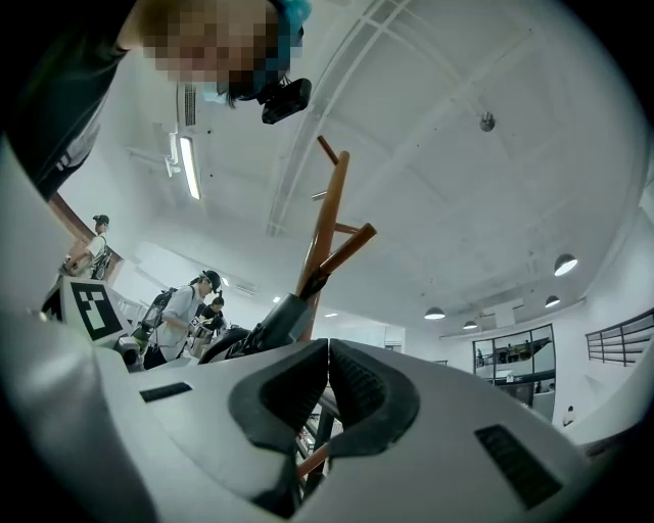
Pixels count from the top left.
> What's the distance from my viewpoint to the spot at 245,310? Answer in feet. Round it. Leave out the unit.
16
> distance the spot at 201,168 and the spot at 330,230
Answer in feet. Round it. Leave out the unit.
12
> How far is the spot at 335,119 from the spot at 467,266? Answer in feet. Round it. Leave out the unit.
15
